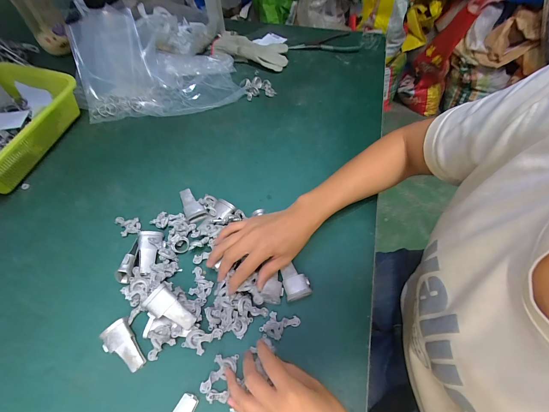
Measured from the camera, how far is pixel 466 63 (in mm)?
1331

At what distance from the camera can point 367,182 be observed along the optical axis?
1.197 ft

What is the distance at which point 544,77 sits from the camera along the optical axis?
204 millimetres

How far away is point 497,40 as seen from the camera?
1.25 meters

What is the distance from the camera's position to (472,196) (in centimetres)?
24.1

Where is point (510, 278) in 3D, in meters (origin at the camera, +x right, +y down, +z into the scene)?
(0.179, 0.055, 0.195)

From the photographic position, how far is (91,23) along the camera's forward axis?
0.49 metres

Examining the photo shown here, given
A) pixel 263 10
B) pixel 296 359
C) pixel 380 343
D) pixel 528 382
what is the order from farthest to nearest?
pixel 263 10 > pixel 380 343 > pixel 296 359 > pixel 528 382

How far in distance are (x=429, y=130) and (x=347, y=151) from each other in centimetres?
17.2

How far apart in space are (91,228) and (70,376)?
20.7 centimetres

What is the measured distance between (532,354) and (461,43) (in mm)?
1666

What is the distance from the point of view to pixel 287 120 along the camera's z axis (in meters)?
0.53

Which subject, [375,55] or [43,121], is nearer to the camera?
[43,121]

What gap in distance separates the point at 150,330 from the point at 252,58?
603mm

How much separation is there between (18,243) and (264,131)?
452mm

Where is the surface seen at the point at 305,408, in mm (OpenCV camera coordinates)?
(29, 186, 236)

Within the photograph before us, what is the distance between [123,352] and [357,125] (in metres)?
0.53

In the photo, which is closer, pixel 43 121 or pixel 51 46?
pixel 43 121

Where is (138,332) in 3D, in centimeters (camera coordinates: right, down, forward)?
(-17.6, 16.3, 33.1)

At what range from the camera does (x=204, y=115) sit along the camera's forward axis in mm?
535

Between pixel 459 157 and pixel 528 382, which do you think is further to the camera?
pixel 459 157

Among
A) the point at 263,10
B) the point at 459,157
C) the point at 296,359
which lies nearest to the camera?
the point at 459,157

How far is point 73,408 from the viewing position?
0.30 m
